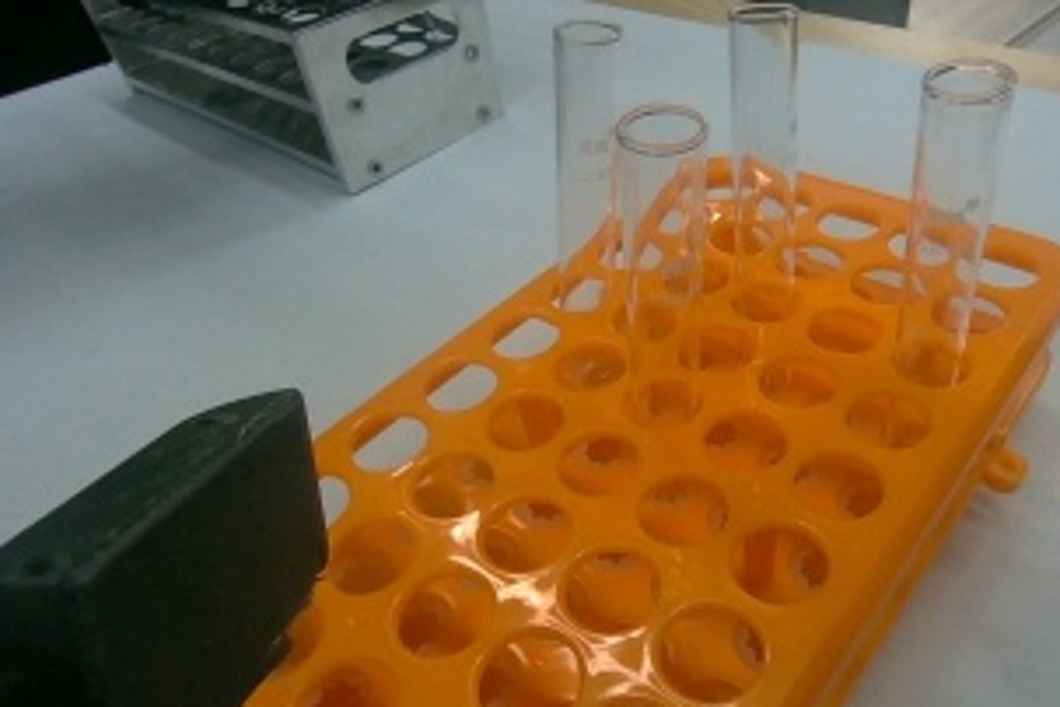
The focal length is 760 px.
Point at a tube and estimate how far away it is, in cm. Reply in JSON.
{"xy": [970, 82], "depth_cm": 13.0}
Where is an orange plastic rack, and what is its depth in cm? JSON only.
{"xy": [610, 593], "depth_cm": 14.6}
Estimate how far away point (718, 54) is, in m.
0.446
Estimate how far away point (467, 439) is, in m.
0.172
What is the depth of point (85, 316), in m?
0.307
